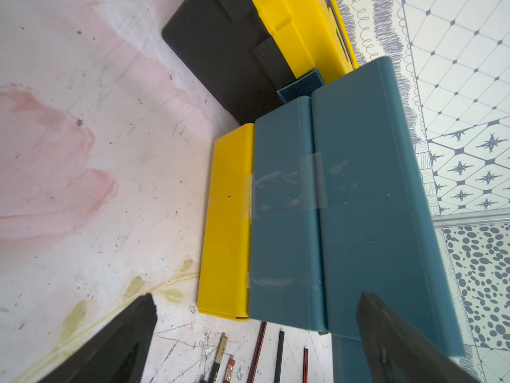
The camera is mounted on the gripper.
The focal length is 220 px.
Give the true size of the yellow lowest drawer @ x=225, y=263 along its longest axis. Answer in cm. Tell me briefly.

About 20.2 cm, I think.

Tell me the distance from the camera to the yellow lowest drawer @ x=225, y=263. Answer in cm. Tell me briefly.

I'd say 23.1 cm.

